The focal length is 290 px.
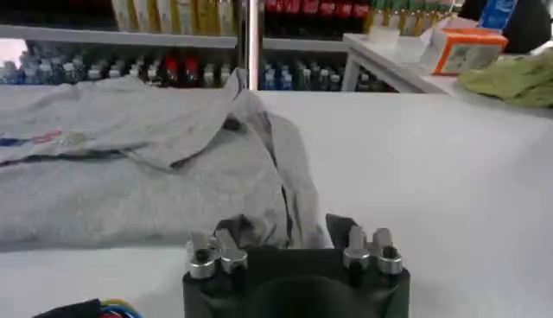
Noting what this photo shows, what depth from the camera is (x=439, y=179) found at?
0.994 ft

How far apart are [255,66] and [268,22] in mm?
200

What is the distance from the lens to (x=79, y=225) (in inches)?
8.29

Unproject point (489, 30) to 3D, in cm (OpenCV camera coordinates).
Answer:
(48.9, -31.1, 66.0)

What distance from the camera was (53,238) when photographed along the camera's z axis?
0.654 ft

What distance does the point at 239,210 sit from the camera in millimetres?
236

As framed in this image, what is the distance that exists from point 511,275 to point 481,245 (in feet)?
0.090

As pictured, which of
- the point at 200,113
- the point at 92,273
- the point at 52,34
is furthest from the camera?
the point at 52,34

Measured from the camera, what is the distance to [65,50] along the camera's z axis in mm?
1200

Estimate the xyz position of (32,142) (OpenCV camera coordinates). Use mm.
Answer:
(-257, -23, 293)

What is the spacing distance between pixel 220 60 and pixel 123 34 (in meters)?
0.415

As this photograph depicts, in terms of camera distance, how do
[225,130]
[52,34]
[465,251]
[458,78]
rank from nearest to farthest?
[465,251] → [225,130] → [458,78] → [52,34]

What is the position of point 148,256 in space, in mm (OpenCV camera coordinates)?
(-90, 63, 194)

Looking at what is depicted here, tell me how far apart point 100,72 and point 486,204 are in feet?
4.261

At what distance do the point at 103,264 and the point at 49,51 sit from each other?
1446mm

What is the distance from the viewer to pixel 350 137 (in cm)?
36.4

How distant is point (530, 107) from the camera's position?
0.523 m

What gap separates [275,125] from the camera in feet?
1.162

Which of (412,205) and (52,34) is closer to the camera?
(412,205)

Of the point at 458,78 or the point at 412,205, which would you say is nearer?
the point at 412,205

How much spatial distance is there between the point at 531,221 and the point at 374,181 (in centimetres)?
14.3

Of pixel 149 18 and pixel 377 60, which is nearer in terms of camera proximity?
pixel 377 60

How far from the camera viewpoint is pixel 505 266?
21.5 cm
